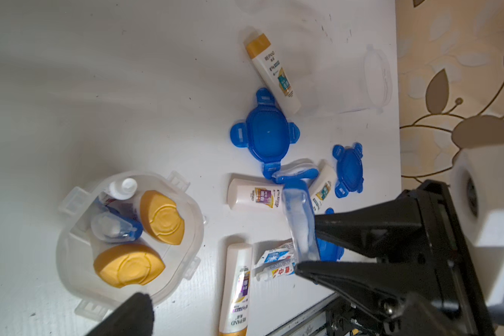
How far is the blue four-tab lid seen at <264, 132> displaced sideways from the gripper fingers? 19 millimetres left
Along the approach axis only, how far from the fingertips to the blue four-tab lid seen at <264, 132>? around 299 millimetres
